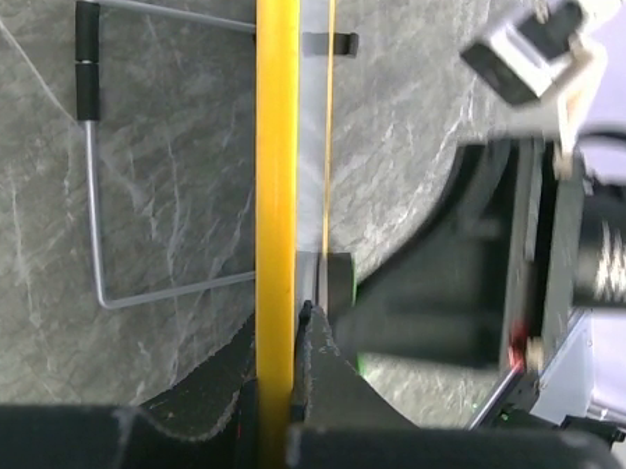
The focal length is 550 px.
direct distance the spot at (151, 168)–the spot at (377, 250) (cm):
20.9
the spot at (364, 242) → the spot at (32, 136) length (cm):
25.2
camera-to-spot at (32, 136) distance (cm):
25.2
